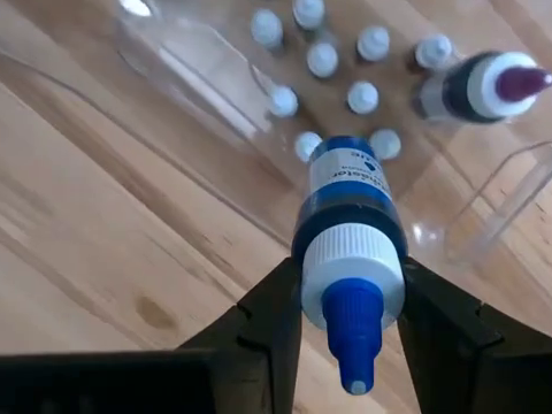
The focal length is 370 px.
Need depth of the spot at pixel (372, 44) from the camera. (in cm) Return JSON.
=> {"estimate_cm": 20.6}
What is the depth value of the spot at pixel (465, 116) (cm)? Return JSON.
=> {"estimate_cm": 17.9}
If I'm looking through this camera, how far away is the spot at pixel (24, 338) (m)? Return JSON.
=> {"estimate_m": 0.321}
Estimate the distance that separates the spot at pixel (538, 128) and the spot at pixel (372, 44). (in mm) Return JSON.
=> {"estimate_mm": 147}
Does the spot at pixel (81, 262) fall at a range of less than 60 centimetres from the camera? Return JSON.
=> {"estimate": true}
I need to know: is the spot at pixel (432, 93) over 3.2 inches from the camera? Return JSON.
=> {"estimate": true}
